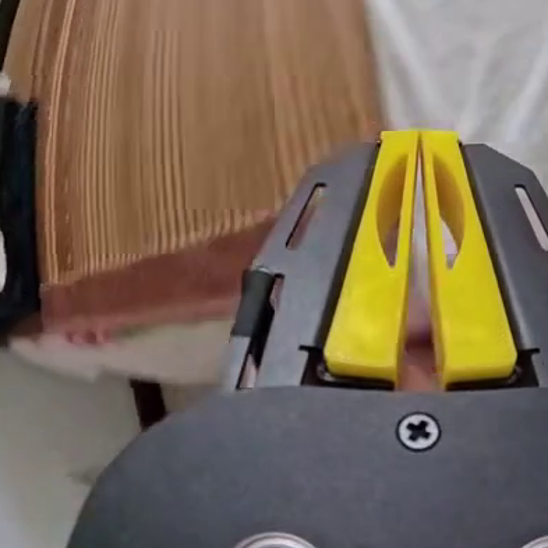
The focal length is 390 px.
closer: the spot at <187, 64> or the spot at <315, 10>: the spot at <315, 10>
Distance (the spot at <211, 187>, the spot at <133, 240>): 18.3 cm
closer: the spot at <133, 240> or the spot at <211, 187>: the spot at <211, 187>
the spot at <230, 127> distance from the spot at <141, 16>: 36.2 cm
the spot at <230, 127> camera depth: 50.3 cm
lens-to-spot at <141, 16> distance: 63.4 cm
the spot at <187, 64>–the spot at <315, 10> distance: 22.8 cm
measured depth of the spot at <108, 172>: 67.4 cm
